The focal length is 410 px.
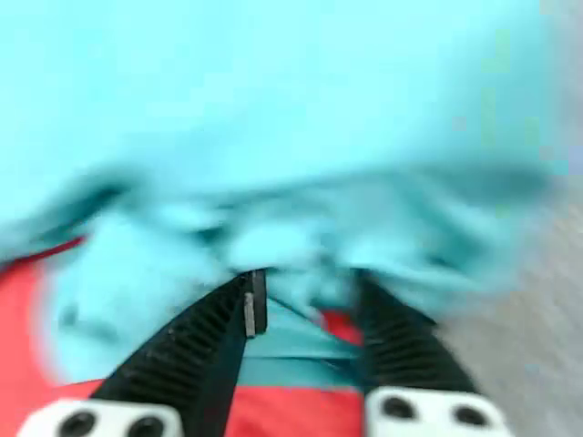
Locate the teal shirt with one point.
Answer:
(291, 109)

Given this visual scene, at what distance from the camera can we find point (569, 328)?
0.680ft

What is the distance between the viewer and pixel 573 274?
0.20 meters

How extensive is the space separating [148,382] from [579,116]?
21.5 cm

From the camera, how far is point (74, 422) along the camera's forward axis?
0.234 feet

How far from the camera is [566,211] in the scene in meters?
0.20

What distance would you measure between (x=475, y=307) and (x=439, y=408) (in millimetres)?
147

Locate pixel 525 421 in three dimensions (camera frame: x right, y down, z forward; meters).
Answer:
(0.125, 0.106, 0.212)

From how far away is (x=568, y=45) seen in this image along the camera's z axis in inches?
7.45

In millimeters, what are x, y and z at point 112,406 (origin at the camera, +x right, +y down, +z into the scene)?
(-29, 34, 73)

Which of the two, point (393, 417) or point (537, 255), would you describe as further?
point (537, 255)

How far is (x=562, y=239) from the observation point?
0.662 ft

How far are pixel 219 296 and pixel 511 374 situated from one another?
0.17 meters

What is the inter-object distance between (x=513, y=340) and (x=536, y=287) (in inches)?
1.13

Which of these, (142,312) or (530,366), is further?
(530,366)

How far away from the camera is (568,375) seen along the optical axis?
210mm

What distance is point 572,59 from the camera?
0.19 meters
